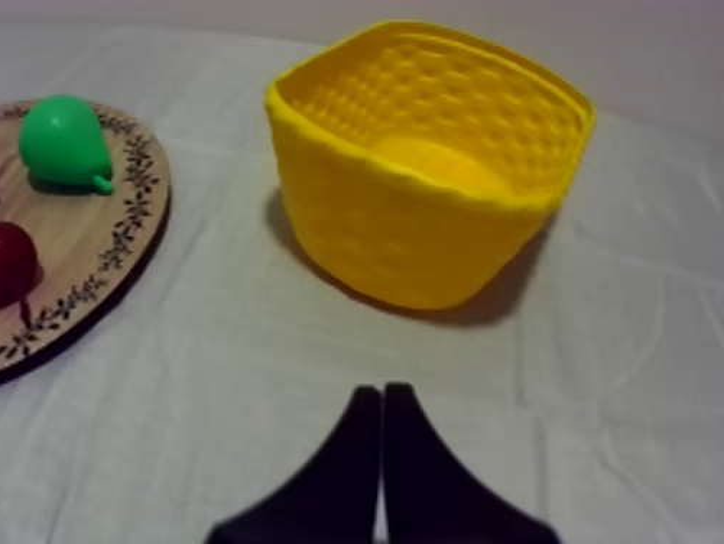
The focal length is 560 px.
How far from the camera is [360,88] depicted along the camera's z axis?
413 millimetres

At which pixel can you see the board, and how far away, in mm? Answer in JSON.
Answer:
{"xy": [93, 290], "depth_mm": 302}

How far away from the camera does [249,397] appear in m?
0.287

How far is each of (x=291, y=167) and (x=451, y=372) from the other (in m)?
0.147

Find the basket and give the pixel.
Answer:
(424,175)

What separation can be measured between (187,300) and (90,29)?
1.481ft

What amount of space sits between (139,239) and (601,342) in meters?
0.308

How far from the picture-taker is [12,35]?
1.811 ft

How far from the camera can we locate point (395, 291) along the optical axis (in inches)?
12.94

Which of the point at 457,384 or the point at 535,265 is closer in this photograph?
the point at 457,384

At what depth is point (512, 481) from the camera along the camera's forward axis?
0.894 feet

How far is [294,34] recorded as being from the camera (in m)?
0.593

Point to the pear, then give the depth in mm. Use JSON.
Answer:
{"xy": [62, 141], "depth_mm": 343}

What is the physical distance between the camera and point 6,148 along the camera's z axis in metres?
0.397

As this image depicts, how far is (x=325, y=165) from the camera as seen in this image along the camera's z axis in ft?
0.927

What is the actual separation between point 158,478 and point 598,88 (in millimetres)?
590

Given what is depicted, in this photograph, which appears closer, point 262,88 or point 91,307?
point 91,307

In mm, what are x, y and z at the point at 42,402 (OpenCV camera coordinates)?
(-172, 69, 260)

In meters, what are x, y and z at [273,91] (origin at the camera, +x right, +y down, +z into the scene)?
(-0.050, -0.100, 0.301)

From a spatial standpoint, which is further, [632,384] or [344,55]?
[344,55]
